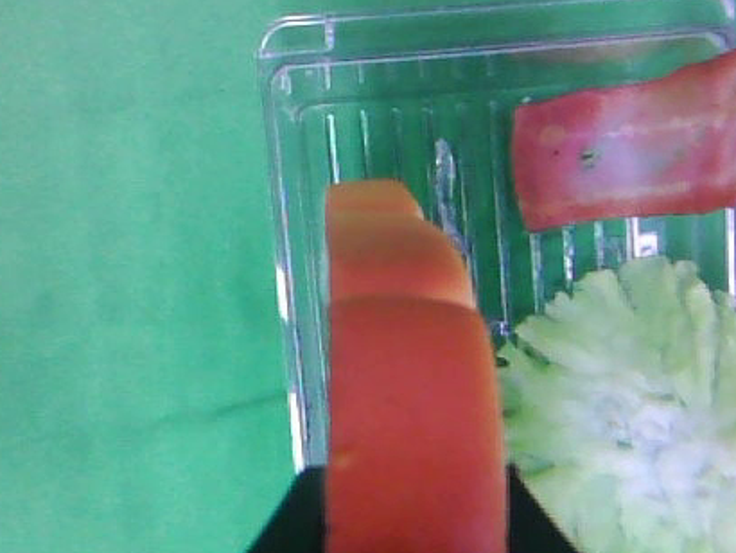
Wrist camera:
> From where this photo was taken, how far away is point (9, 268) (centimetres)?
29.3
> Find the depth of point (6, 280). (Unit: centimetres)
29.3
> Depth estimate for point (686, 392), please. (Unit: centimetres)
26.9
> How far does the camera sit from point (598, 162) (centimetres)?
29.2
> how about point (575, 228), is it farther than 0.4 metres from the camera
No.
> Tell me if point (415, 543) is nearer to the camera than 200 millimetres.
Yes.
